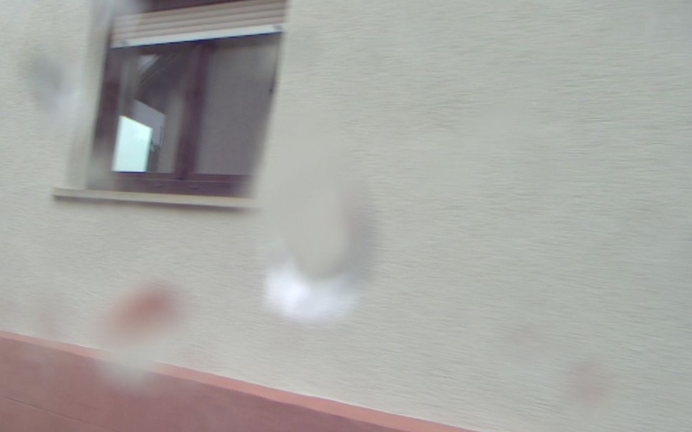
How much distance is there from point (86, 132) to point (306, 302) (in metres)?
2.05

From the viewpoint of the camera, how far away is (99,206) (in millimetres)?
4356

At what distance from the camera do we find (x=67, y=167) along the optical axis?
4.56 meters

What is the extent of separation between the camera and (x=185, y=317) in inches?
155

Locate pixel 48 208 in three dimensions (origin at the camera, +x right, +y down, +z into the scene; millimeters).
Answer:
(-1902, -53, 4542)

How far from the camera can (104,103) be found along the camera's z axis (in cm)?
479

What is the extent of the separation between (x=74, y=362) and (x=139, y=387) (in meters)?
0.52

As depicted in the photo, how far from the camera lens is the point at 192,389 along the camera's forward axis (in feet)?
12.1

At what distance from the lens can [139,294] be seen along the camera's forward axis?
4102 mm

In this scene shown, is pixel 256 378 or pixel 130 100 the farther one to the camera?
pixel 130 100

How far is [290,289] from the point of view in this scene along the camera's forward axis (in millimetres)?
3716

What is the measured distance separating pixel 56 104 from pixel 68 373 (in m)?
1.73

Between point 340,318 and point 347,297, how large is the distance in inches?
4.2

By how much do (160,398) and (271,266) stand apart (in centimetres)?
89

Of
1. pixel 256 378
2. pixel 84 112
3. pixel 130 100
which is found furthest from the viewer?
pixel 130 100

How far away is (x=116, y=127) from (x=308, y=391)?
90.8 inches

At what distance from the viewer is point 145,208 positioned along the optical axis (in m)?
4.19

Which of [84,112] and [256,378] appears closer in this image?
[256,378]

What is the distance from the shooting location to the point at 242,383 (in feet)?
12.0

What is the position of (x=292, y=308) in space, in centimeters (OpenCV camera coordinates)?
(-27, 45, 368)

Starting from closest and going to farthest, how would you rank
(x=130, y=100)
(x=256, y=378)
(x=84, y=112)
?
(x=256, y=378) < (x=84, y=112) < (x=130, y=100)

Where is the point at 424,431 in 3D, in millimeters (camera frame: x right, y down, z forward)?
(344, 921, 3258)
